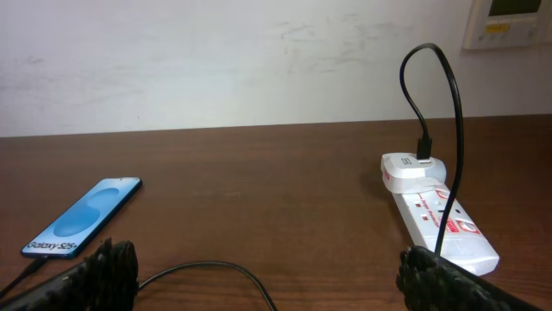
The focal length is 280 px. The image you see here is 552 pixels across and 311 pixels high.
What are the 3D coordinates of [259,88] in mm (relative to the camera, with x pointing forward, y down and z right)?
(596, -140, -30)

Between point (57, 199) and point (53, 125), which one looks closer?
point (57, 199)

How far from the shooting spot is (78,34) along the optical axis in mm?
561

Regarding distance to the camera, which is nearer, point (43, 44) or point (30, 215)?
point (30, 215)

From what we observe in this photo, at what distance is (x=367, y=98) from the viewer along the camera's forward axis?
23.32 inches

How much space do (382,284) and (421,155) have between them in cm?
16.5

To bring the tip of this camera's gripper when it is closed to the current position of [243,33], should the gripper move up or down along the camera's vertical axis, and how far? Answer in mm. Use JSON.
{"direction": "up", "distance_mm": 270}

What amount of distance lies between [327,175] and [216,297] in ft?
0.80

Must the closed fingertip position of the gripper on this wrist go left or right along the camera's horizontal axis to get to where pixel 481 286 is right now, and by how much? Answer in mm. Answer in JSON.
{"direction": "right", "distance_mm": 49}

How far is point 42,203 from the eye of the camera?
0.43m

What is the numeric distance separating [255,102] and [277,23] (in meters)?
0.16

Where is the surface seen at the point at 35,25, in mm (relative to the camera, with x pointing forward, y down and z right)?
(559, -259, -479)

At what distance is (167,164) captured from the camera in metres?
0.51

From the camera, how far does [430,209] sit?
1.052 ft

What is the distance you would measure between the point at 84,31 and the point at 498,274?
75.9 centimetres

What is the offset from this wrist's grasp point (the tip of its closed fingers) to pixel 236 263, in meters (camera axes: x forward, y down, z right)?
(0.210, 0.085, -0.040)

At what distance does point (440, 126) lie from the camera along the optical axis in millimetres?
566

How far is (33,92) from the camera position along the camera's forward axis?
24.81 inches

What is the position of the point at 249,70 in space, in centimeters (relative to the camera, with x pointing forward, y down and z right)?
(57.8, -17.3, -4.9)

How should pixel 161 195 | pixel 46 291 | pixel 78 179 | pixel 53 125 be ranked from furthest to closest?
pixel 53 125
pixel 78 179
pixel 161 195
pixel 46 291

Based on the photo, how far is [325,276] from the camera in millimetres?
284

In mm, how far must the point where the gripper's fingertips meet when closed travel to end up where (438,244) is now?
249

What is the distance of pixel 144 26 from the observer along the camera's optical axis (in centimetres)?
54.7

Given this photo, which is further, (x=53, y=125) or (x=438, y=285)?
(x=53, y=125)

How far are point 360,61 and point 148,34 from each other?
1.399 ft

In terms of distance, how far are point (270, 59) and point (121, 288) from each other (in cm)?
53.3

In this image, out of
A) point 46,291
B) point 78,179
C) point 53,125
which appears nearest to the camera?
point 46,291
